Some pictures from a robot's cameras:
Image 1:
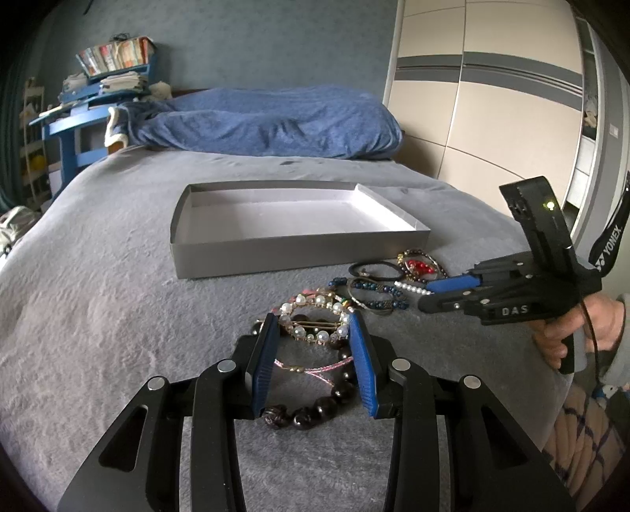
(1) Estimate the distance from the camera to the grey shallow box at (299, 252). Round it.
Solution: 22cm
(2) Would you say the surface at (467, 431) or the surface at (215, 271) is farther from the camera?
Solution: The surface at (215, 271)
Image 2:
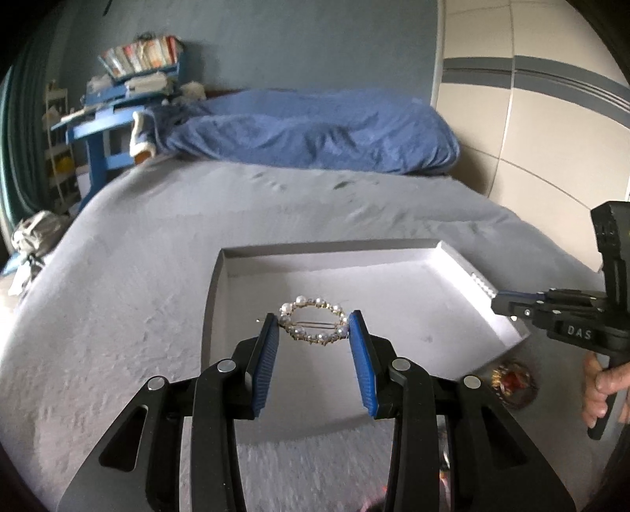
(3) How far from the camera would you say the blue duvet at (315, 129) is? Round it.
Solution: 84cm
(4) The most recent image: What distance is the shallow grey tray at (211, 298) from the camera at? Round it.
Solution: 19cm
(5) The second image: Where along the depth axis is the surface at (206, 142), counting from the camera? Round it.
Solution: 76cm
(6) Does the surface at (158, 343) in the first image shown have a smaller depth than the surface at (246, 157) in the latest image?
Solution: Yes
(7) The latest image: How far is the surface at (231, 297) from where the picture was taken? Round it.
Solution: 23cm
